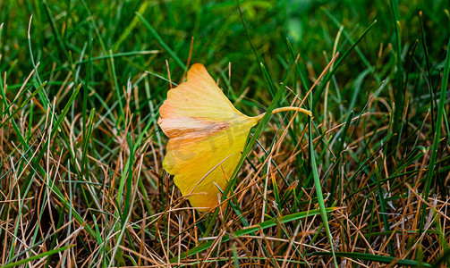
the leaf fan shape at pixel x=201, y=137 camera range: 26 centimetres
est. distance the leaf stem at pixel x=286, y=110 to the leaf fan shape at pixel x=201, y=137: 4 centimetres
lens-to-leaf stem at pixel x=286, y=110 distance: 26 centimetres
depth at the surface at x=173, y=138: 26 centimetres
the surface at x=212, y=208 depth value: 26 centimetres
